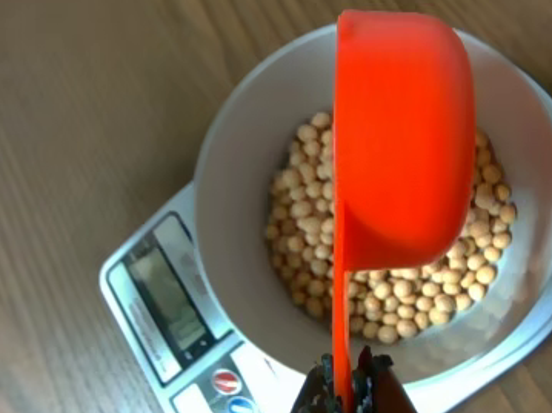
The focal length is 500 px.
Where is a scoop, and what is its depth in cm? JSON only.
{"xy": [405, 89], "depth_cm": 9.7}
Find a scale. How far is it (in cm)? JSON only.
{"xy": [223, 389], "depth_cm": 22.7}
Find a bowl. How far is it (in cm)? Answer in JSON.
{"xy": [285, 91], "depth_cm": 18.1}
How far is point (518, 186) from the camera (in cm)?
17.0
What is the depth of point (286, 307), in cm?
18.5
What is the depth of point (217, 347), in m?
0.229
